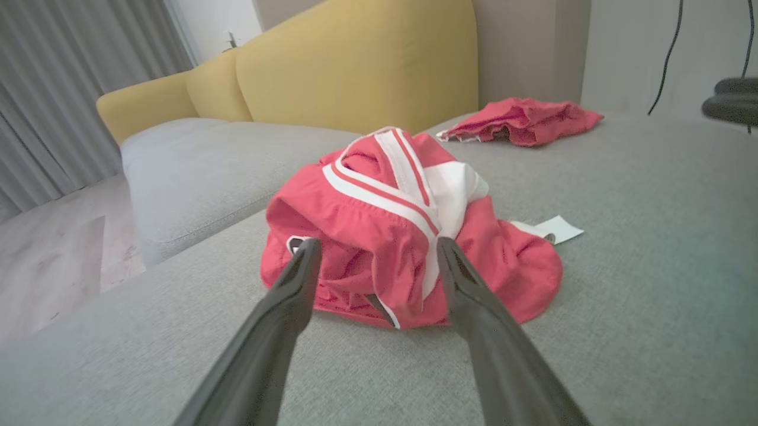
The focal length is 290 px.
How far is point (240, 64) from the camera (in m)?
1.30
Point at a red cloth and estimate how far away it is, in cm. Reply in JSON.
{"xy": [538, 122], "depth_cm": 36.2}
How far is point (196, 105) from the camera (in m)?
2.20
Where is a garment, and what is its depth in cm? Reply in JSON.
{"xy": [388, 196], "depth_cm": 15.9}
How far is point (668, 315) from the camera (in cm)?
17.2
